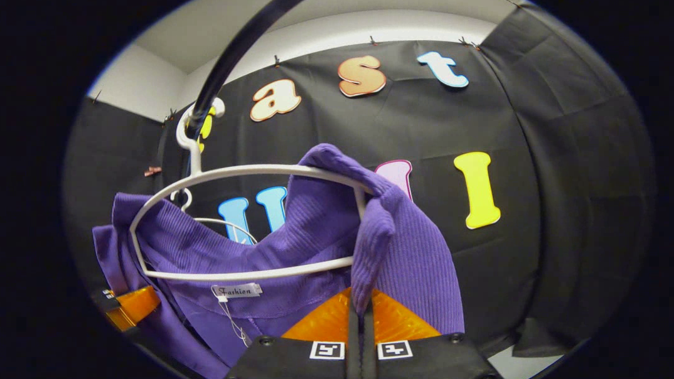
which of point [315, 248] and point [523, 173] does the camera see from farther away
Point [523, 173].
How far is point [432, 211] from where the picture was taken? Roughly is fine.
0.59 m.
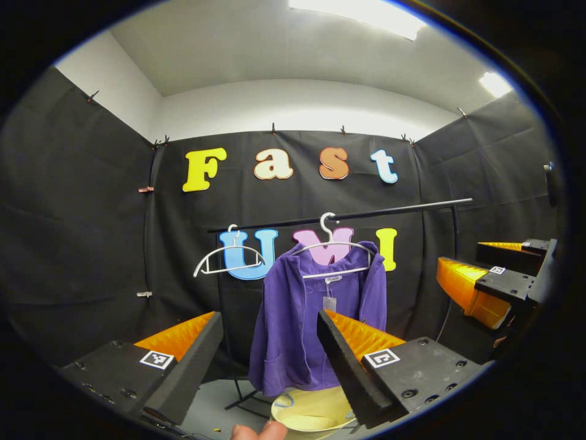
which of point [265, 267] and point [224, 78] does the camera see from farther away
Point [224, 78].
How far is point [331, 110] from where the picture was taken? Roughly is fine.
1.64 m.
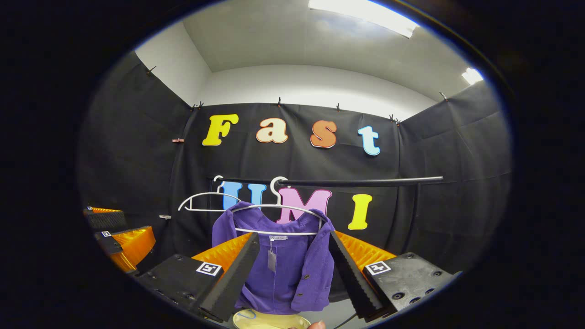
which of point [226, 231] and point [238, 169] does the camera see from farther away
Point [238, 169].
How far is point [366, 113] from where the picture was taken? Roughly is fine.
1.13 m.
